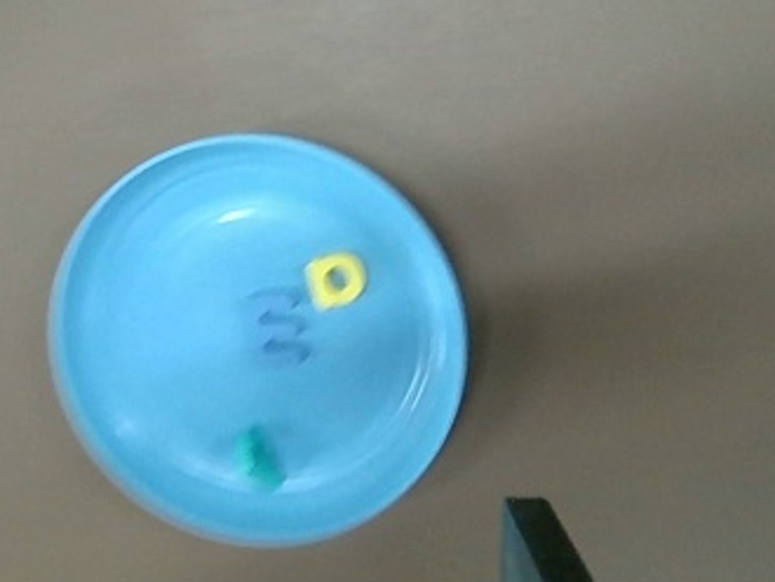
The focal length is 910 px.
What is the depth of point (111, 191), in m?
0.423
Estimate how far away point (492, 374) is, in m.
0.435
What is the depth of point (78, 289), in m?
0.440
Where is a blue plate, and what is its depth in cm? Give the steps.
Pixel: (264, 346)
Opposite edges: (50, 339), (466, 339)
Apparent size = 466 − 50 = 416 px
Real size ≈ 19.7 cm
Distance = focal length × real size ÷ apparent size = 910 × 19.7 ÷ 416 = 43.1 cm
